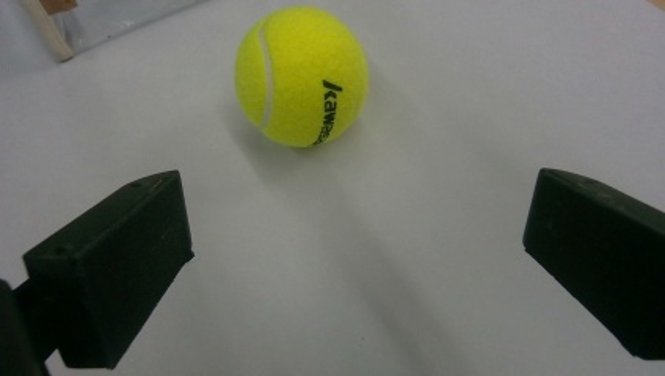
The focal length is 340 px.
what depth is the ball @ (x=303, y=74) at The camera is 145 millimeters from the ball @ (x=303, y=74).
Out of the surface at (x=273, y=101) and the surface at (x=171, y=30), which one is the farther away? The surface at (x=171, y=30).
please estimate depth for the surface at (x=18, y=159) 194 millimeters from the camera.
in the picture how much farther away the surface at (x=229, y=155) is than the surface at (x=279, y=35) It's 49 millimeters farther away.
Give me the direct distance from the ball @ (x=303, y=74) to the surface at (x=171, y=30). 150 millimeters
Which one is less deep in the scene, the surface at (x=363, y=351) or the surface at (x=196, y=122)? It's the surface at (x=363, y=351).
